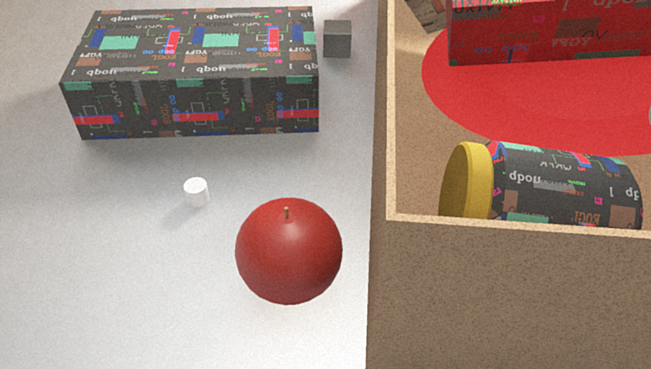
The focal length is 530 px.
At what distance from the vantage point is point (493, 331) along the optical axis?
31.0cm

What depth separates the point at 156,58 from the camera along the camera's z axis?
0.53 metres

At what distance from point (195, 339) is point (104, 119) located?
0.26m

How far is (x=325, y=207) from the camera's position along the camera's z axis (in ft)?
1.59

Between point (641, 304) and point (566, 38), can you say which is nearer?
point (641, 304)

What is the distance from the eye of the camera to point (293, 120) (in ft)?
1.79

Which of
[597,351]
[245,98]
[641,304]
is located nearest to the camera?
[641,304]

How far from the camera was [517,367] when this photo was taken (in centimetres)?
33.8

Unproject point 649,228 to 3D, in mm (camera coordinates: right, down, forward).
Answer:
(284, 39, 465)

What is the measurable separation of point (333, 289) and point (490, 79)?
0.22 m

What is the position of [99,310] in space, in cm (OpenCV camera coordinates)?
(-17.3, 9.6, 40.7)

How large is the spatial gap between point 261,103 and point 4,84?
1.056 feet

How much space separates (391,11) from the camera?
39.2cm

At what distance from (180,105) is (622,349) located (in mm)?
418

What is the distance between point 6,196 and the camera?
49.0 centimetres

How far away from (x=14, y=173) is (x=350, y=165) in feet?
1.06

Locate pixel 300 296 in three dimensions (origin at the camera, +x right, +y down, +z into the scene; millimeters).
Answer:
(-18, 79, 376)

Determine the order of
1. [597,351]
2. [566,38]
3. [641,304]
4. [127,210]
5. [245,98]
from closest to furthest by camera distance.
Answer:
[641,304] < [597,351] < [566,38] < [127,210] < [245,98]

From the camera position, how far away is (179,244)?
0.45 meters

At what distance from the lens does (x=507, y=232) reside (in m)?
0.25

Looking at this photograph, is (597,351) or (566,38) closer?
(597,351)

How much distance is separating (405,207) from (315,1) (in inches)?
16.14

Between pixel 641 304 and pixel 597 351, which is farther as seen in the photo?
pixel 597 351
